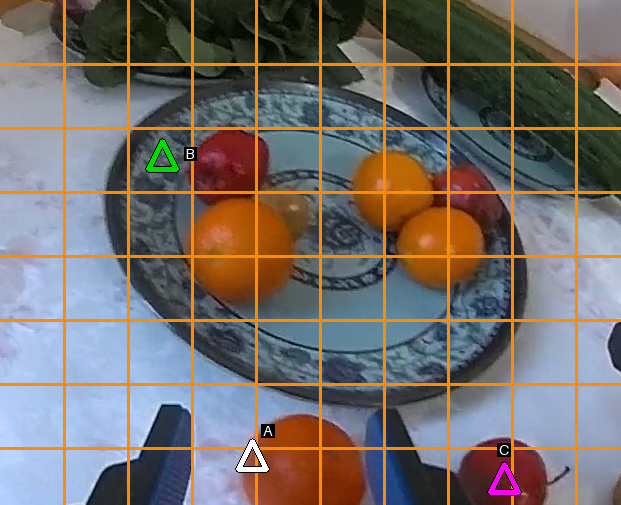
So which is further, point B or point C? point B
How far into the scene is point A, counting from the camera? 13.2 centimeters
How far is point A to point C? 7.7 centimeters
